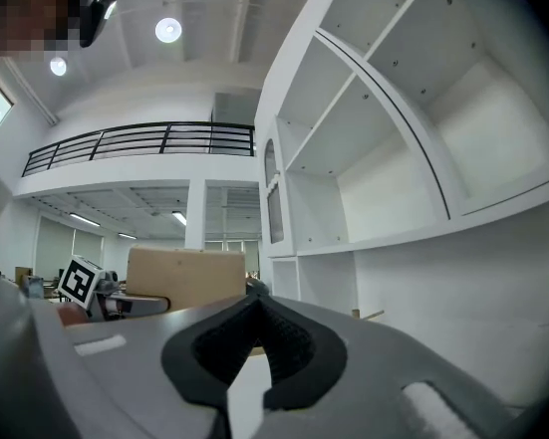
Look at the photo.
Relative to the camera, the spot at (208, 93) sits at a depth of 251 centimetres.
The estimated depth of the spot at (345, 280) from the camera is 51 centimetres.
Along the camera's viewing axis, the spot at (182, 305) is 21 centimetres out.
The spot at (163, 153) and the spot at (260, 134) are 140 centimetres apart.
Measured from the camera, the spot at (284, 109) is 59 centimetres away.
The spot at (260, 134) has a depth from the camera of 195 centimetres.
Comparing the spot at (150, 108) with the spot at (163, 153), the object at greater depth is the spot at (150, 108).
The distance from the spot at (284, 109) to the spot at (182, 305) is 76 centimetres.
